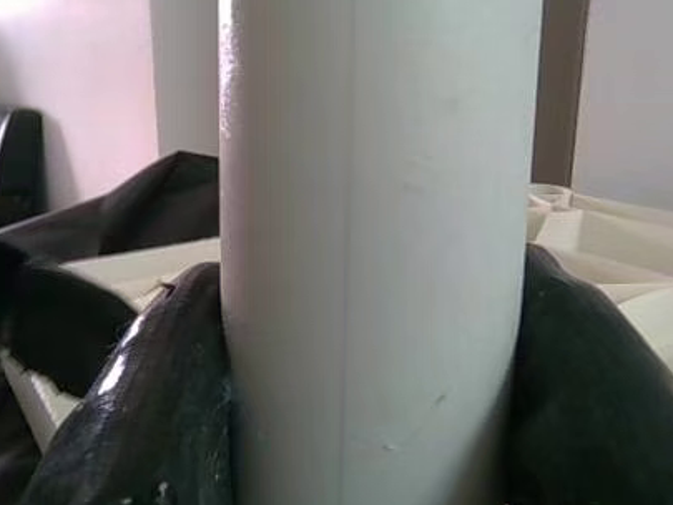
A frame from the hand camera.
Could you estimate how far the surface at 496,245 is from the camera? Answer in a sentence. The surface at 496,245 has a depth from the camera of 6.8 centimeters.
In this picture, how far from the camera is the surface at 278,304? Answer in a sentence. From the viewpoint of this photo, the surface at 278,304 is 6.8 centimeters away.
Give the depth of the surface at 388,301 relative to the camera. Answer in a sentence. The camera's distance to the surface at 388,301 comes out to 6.5 centimeters.
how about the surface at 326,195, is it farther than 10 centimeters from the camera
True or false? False.
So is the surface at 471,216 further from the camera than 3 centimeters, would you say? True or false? True.
